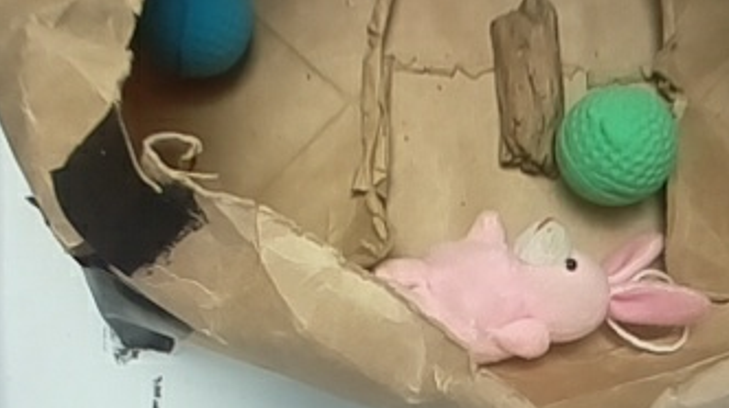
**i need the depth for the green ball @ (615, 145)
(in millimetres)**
I'd estimate 229 millimetres.

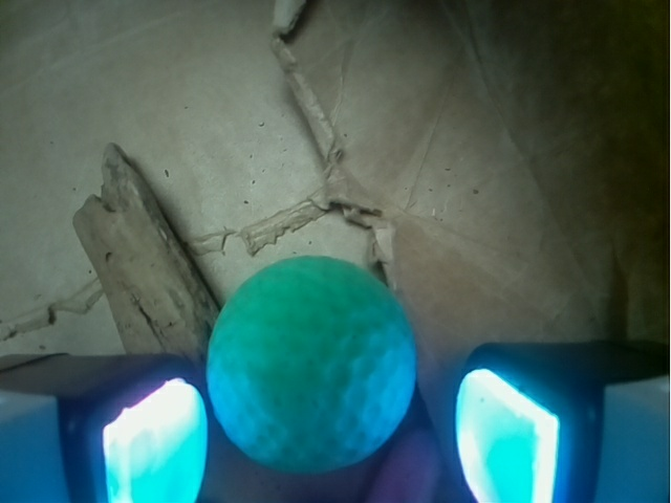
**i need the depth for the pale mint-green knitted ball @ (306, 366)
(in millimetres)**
I'd estimate 53 millimetres.

